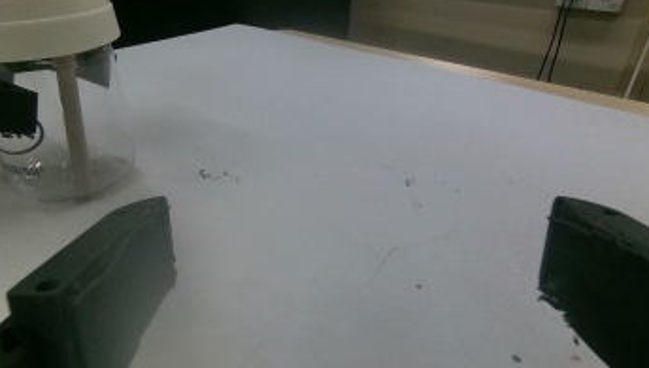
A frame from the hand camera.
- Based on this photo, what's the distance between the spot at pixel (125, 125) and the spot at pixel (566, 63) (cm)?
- 146.3 cm
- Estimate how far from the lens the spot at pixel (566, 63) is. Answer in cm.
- 133.6 cm
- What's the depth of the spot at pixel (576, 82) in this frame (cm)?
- 134.8 cm
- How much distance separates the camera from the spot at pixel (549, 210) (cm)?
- 23.3 cm
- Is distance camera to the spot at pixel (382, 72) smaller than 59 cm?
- Yes
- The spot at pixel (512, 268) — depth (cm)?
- 19.4 cm
